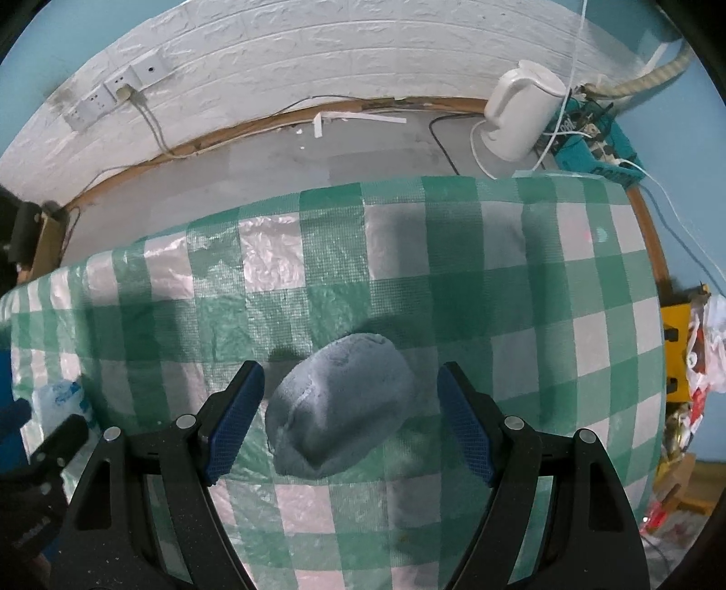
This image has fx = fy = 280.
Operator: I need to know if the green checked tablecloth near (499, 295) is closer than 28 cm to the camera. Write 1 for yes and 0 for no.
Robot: 1
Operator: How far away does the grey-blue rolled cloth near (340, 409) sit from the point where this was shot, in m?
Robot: 0.094 m.
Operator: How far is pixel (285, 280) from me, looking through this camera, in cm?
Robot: 13.2 cm.
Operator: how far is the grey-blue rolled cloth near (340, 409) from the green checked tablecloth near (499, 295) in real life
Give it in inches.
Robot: 3.9 in.
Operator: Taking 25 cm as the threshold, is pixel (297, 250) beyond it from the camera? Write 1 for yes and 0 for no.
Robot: 0
